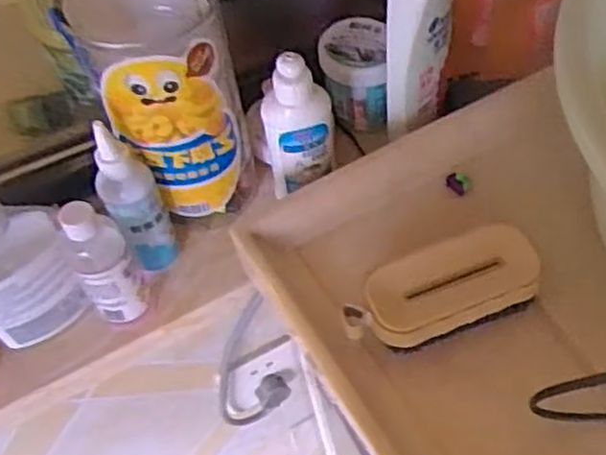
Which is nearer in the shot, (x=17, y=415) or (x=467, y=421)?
(x=467, y=421)

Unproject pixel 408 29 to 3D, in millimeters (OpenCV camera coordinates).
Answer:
(82, -151, 560)

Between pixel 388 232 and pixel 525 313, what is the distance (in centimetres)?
11.9

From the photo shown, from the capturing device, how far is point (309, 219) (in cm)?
54.4

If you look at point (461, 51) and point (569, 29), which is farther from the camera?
point (461, 51)

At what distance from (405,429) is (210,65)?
0.278m

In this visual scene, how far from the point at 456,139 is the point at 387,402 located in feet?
0.755

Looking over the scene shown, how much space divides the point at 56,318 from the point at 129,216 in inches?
3.63

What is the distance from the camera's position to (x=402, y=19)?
0.558m

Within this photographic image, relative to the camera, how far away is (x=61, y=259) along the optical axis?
554 millimetres

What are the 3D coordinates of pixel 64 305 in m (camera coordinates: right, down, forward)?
(-0.170, 0.059, 0.567)

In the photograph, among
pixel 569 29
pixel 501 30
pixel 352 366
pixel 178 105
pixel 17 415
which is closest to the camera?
pixel 569 29

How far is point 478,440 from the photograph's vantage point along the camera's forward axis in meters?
0.450

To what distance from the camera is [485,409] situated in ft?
1.514

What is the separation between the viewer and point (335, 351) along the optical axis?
47.3 centimetres

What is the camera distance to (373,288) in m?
0.478

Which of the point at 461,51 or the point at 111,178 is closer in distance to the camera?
the point at 111,178

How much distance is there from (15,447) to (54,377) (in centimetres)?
8.4

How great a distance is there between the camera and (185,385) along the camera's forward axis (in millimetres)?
676

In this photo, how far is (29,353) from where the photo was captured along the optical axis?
0.593 meters

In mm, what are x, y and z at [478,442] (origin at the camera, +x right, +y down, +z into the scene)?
(114, 139, 449)

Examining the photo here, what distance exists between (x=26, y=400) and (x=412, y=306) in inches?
12.07

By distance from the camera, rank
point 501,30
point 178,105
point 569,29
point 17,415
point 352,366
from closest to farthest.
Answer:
1. point 569,29
2. point 352,366
3. point 178,105
4. point 17,415
5. point 501,30
